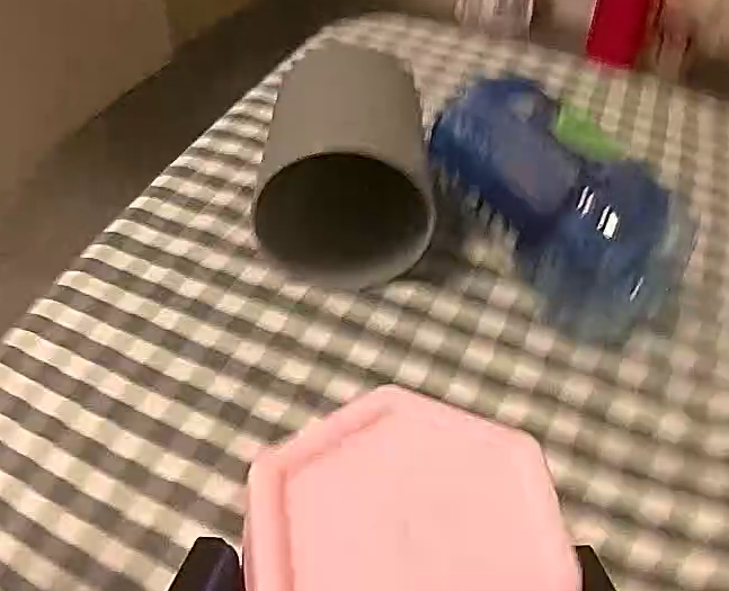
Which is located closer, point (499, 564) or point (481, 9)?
point (499, 564)

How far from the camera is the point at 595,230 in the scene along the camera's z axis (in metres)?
0.243

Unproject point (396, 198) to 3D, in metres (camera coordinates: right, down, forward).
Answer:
(0.014, -0.043, 0.310)

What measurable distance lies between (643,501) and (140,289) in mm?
221

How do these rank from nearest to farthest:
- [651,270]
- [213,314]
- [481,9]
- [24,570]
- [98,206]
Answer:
1. [24,570]
2. [651,270]
3. [213,314]
4. [98,206]
5. [481,9]

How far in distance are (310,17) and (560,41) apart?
0.634 meters

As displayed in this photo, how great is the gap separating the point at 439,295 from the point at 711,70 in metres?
1.666

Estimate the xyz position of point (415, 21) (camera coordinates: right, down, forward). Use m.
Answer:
(0.035, -0.202, 0.482)

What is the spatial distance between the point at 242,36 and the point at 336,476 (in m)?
1.664

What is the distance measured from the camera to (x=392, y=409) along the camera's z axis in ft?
0.378

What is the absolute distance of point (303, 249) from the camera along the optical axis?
0.983ft

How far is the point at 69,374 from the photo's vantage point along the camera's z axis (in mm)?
260

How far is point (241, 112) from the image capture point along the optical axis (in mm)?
391

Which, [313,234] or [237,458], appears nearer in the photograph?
[237,458]

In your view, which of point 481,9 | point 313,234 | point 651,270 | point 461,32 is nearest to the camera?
point 651,270

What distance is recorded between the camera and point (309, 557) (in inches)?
3.79

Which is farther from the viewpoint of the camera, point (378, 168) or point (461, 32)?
point (461, 32)

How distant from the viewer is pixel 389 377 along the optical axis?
0.858 ft

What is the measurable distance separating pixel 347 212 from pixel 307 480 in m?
0.221

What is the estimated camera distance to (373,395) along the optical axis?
11.7 centimetres

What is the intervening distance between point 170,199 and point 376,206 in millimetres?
104

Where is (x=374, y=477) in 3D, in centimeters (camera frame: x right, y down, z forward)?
(0.2, 2.8, 10.6)

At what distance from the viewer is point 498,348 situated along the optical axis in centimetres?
27.3
